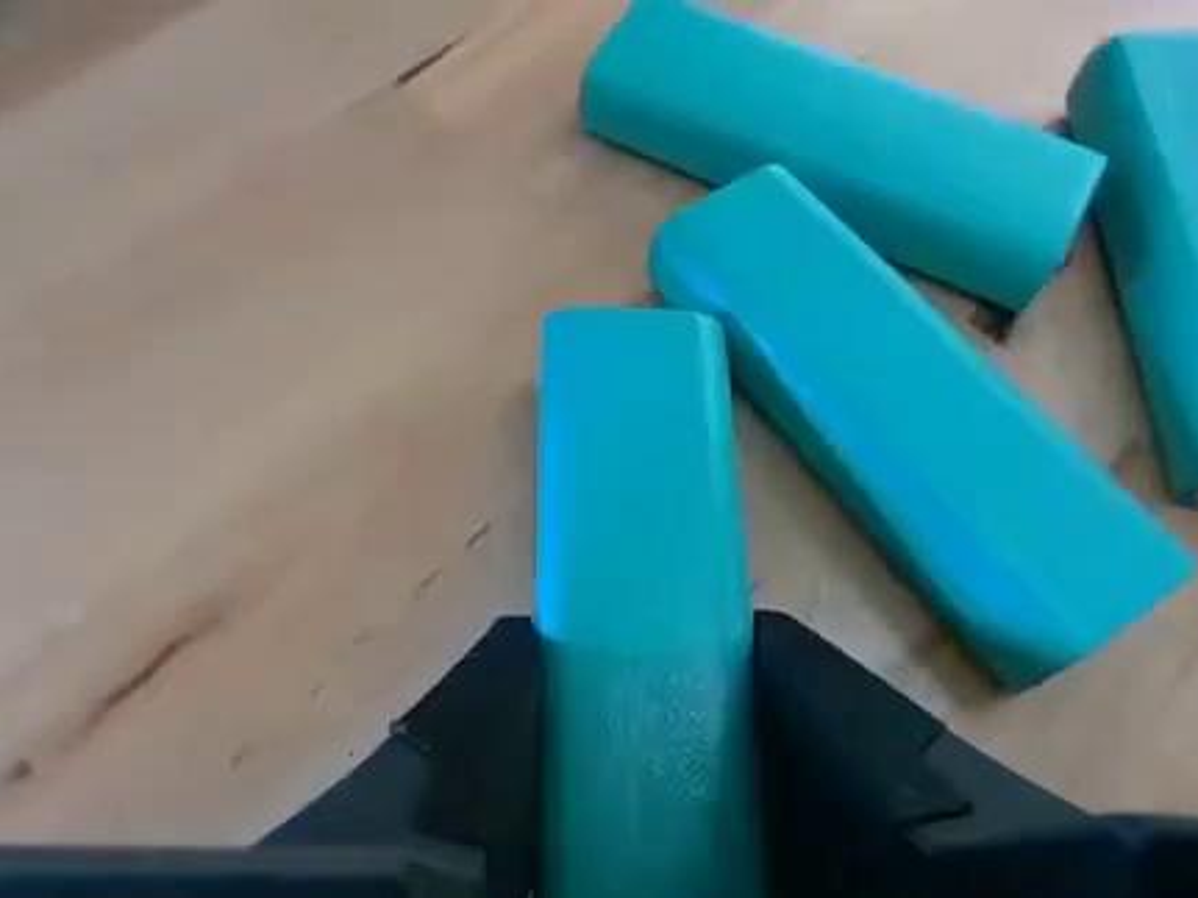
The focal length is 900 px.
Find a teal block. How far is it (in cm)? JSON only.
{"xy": [1015, 532], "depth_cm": 9.3}
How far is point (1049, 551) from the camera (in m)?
0.091
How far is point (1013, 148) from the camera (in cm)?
11.3
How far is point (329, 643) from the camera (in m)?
0.108
